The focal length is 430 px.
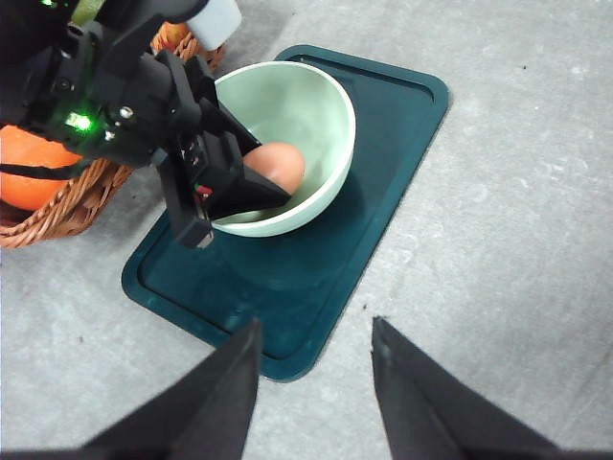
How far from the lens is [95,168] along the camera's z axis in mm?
307

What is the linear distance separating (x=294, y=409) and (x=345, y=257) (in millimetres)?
105

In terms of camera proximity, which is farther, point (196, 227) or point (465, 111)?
point (465, 111)

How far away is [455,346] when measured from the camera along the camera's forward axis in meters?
0.271

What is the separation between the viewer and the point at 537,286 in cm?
27.9

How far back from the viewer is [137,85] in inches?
8.59

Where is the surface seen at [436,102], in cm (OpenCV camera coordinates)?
(9.7, -10.1, 34.7)

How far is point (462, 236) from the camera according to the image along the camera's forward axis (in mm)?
302

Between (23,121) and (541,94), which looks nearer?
(23,121)

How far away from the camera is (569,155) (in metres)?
0.315

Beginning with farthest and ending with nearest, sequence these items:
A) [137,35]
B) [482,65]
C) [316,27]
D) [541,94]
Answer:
[316,27]
[482,65]
[541,94]
[137,35]

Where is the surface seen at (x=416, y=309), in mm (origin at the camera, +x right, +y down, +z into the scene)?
(67, 53, 285)

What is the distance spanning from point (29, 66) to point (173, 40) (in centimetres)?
18.7

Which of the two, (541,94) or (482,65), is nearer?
(541,94)

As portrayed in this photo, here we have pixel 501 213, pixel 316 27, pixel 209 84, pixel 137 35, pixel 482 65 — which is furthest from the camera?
pixel 316 27

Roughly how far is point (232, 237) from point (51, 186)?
13.2cm

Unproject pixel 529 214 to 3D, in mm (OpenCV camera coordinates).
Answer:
(148, -10, 301)

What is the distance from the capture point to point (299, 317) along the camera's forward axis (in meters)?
0.292

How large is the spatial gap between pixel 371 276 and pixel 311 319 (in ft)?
0.166

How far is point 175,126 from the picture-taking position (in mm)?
234

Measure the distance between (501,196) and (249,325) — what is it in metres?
0.247

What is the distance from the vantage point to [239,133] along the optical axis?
300 millimetres

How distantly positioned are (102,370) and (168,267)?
8.2 centimetres
